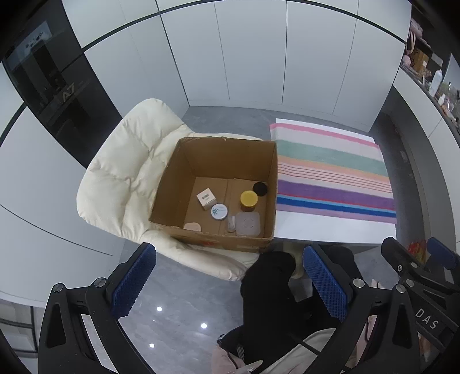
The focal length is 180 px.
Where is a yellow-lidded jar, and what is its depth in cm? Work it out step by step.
Position in the image: (248, 198)
Edge pixels: (249, 190), (249, 211)
Size in the image = 211 − 190 = 21 px
True size ≈ 7.0 cm
Depth = focal length × true size ÷ size in the image = 180 × 7.0 ÷ 21 = 60.0 cm
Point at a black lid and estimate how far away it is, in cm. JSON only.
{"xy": [260, 189], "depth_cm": 64.4}
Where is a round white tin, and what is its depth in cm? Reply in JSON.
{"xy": [219, 211], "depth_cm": 60.4}
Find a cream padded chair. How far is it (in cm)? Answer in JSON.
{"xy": [120, 173], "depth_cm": 50.6}
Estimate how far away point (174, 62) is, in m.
1.14
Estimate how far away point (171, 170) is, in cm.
49.7
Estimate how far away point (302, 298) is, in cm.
80.1
